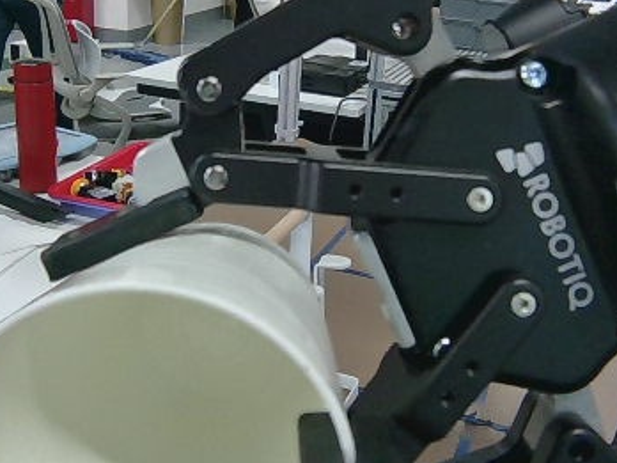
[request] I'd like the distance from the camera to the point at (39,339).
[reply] 19.4 centimetres
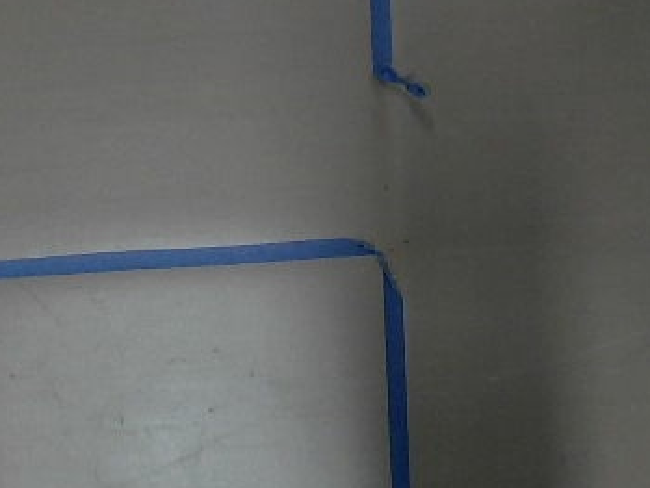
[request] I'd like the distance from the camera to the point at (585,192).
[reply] 45.2 centimetres
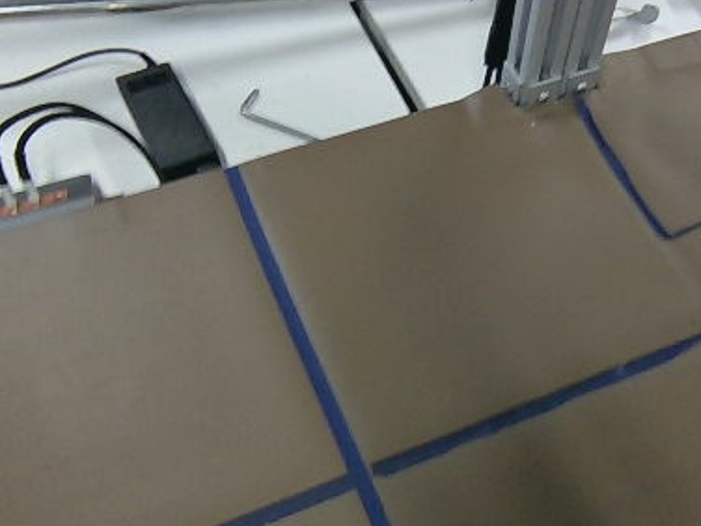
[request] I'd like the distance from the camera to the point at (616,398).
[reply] 49.1 centimetres
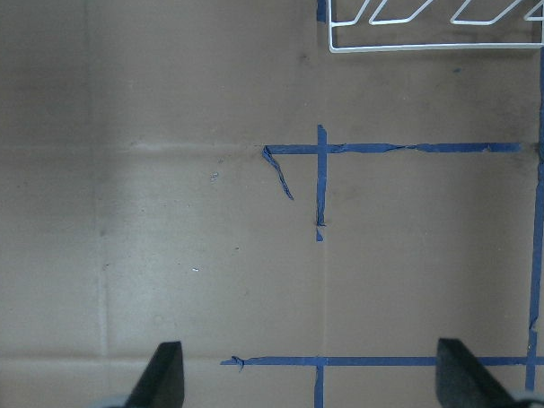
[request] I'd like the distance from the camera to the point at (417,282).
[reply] 46.5 centimetres
